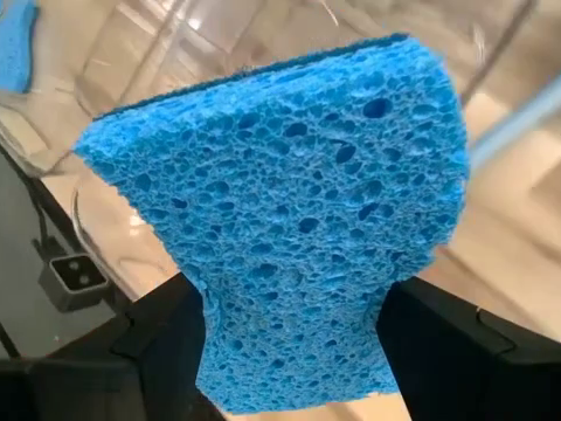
- Check if the point at (431, 33) is closer to camera than the point at (165, 386). (Y/N)
= N
- What's the camera depth reading for the point at (159, 54) (mm)? Number only.
= 344
- Let me know the depth of the point at (559, 222). Give it in mm. Number only.
= 228
